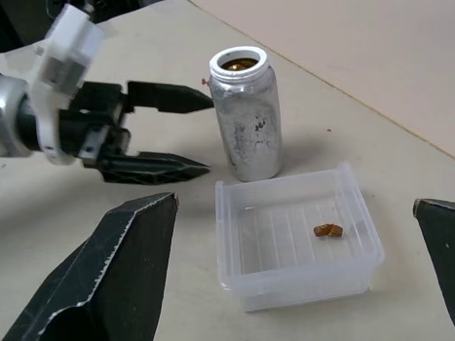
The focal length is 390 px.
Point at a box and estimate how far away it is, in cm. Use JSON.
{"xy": [267, 206], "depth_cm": 32.1}
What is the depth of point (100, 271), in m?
0.062
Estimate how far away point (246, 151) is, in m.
0.324
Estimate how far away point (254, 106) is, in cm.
29.8
